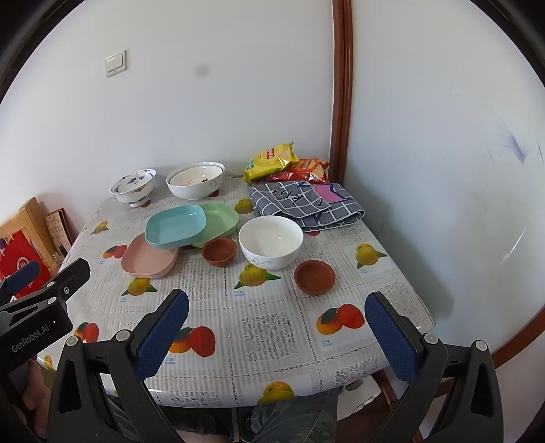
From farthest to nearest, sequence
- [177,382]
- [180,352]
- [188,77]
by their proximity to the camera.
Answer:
[188,77] > [180,352] > [177,382]

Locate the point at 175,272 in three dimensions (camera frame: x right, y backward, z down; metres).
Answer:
(-0.207, -0.390, 0.082)

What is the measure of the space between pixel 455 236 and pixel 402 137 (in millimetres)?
294

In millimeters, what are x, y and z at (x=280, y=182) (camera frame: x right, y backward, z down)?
(12, -584, -141)

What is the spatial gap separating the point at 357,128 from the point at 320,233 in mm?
441

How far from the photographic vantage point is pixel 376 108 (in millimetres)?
513

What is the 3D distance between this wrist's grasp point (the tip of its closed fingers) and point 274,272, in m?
0.271

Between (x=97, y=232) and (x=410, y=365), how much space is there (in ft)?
2.482

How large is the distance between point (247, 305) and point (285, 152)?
1.533 feet

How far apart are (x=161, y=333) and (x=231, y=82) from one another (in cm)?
74.3

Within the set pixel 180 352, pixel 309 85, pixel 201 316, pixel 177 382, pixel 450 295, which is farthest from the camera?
pixel 309 85

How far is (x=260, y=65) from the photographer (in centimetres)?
54.4

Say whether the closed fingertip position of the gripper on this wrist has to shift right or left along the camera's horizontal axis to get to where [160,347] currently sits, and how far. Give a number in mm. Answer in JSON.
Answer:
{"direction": "left", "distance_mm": 52}

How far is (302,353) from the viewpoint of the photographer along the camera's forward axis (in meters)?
0.274

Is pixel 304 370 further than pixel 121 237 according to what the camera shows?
No

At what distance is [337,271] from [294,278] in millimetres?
98

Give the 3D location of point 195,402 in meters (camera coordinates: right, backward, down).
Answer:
(-0.117, -0.210, 0.243)

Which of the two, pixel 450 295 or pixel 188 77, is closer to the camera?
pixel 450 295

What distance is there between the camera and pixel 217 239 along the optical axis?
0.430 meters

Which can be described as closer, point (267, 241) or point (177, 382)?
point (177, 382)

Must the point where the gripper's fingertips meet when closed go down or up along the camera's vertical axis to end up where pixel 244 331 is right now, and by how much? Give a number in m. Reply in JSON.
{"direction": "down", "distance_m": 0.119}

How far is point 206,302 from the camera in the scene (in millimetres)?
339

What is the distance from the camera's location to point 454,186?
329 millimetres

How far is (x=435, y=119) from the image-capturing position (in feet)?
1.074

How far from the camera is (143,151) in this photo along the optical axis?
2.033ft

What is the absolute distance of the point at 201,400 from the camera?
0.695 feet

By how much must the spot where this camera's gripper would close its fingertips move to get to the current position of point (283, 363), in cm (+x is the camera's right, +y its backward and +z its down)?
(0.9, -13.3, 15.2)
